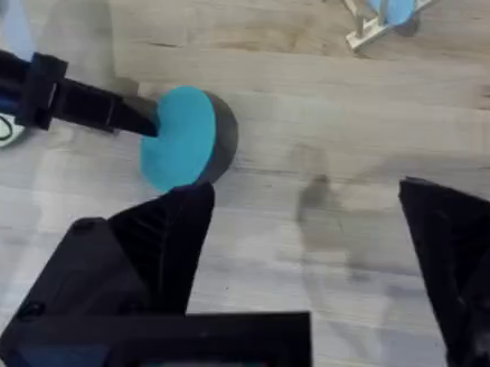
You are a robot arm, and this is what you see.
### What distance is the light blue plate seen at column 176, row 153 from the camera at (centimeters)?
Depth: 43.4 cm.

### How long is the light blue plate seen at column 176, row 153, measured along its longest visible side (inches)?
I'd say 4.5 in.

